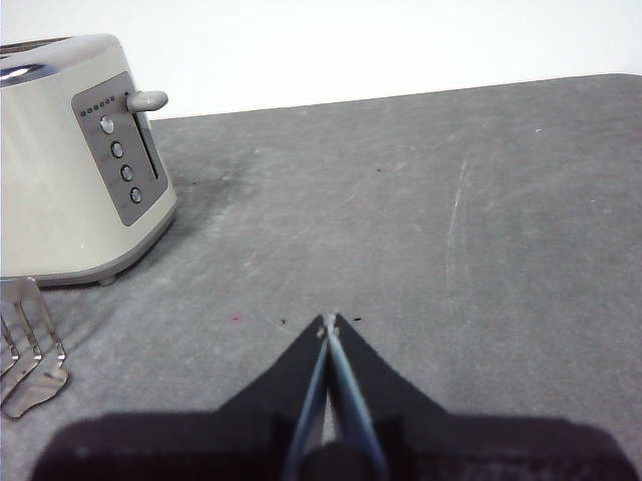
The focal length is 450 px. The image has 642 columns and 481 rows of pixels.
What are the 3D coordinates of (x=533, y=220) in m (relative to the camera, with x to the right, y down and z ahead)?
(0.172, -0.015, 0.382)

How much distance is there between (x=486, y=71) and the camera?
0.70 metres

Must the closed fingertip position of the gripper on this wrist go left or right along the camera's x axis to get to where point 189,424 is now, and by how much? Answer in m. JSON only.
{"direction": "left", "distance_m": 0.018}

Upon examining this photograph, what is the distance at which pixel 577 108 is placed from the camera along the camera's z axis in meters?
0.58

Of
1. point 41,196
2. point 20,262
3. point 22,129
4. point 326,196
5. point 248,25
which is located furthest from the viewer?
point 248,25

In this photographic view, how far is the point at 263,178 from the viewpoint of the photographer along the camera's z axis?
0.54 meters

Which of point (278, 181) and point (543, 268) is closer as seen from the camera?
point (543, 268)

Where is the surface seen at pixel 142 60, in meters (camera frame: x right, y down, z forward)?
(-0.313, -0.301, 0.766)

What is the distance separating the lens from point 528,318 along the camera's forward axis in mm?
291

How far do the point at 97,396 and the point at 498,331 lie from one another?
255 millimetres

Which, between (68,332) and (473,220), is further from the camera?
(473,220)

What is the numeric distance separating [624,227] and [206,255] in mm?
348

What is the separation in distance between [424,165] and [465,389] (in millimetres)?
303

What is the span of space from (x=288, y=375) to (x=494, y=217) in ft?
1.12

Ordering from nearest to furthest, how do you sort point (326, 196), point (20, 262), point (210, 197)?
1. point (20, 262)
2. point (326, 196)
3. point (210, 197)

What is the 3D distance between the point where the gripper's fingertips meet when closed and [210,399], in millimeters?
179

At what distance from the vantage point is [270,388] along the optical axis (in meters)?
0.09

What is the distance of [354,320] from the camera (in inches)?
12.29

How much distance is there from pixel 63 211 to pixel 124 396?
0.15 meters

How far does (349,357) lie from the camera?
10.1 centimetres

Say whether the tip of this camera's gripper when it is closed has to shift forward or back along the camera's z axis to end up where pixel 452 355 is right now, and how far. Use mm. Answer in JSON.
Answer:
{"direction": "forward", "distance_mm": 151}

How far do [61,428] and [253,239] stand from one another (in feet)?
0.69

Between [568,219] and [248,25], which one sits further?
[248,25]

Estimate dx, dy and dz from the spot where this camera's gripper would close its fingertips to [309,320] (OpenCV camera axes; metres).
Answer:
(-0.015, 0.028, 0.196)

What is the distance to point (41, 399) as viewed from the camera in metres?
0.29

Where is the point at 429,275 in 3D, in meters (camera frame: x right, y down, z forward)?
(0.076, 0.027, 0.341)

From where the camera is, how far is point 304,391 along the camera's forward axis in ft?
0.28
